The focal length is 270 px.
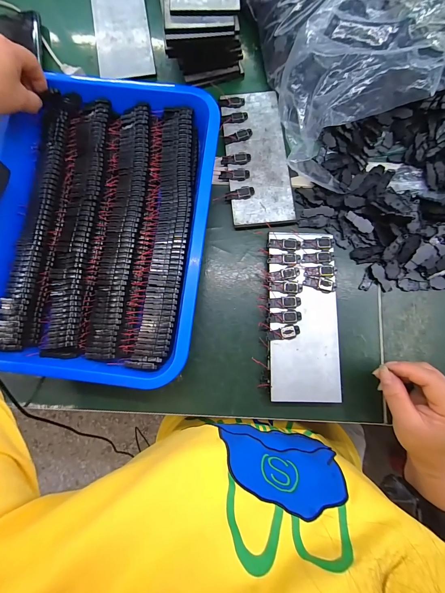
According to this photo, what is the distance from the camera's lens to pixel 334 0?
0.315 meters

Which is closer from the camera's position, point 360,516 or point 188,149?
point 360,516

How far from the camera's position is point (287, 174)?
1.184 ft

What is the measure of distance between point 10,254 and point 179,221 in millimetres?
221

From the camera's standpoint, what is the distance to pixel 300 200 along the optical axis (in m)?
0.361

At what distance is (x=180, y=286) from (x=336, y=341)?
0.193 m

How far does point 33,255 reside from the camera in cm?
31.8

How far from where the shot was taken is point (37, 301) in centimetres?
32.5

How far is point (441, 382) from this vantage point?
0.837 feet

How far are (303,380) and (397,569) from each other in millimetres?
158

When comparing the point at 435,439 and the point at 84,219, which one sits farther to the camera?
the point at 84,219

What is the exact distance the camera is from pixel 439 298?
34.0 cm

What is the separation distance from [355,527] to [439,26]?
503mm

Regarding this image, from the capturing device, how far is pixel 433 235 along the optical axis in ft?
1.133

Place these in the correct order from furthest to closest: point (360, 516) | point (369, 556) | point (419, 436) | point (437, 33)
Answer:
point (437, 33), point (419, 436), point (360, 516), point (369, 556)

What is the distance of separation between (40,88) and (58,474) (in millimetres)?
1236

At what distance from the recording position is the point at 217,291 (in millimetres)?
344

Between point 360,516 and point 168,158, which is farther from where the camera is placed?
point 168,158

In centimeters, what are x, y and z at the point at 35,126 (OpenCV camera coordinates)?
(-24.3, -22.1, 35.3)

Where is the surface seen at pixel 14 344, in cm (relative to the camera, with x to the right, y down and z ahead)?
(-23.4, 5.4, 30.7)

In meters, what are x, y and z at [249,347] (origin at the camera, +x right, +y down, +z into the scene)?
(0.032, 0.063, 0.333)

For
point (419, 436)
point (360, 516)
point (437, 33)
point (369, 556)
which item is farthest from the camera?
point (437, 33)

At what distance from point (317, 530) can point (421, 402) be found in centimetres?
16.5
